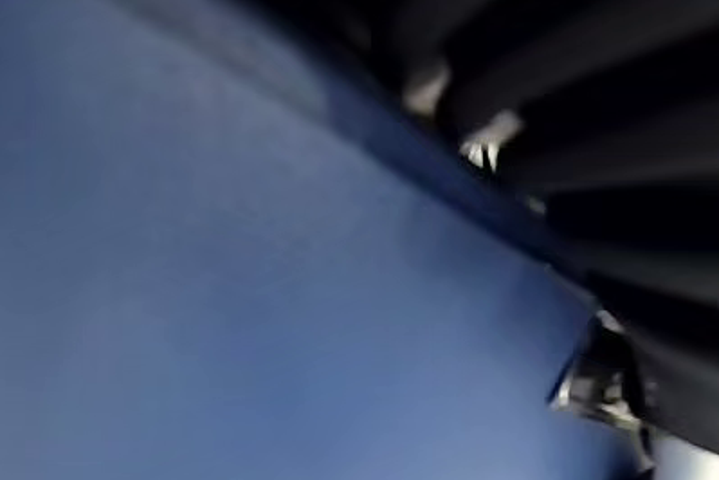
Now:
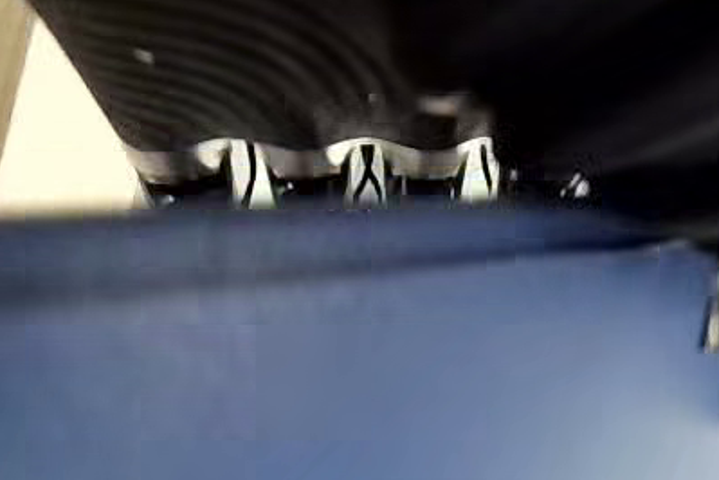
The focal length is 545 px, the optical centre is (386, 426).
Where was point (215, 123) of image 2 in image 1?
moved
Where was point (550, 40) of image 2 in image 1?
on the gripper
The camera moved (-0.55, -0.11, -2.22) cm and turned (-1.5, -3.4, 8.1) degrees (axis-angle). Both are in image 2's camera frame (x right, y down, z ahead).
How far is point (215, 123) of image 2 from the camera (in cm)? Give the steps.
In image 1: it moved, so can't triangulate
Depth ~ 6.9 cm
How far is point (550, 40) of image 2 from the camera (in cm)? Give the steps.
In image 1: it moves with the camera, so can't triangulate
Depth ~ 4.5 cm
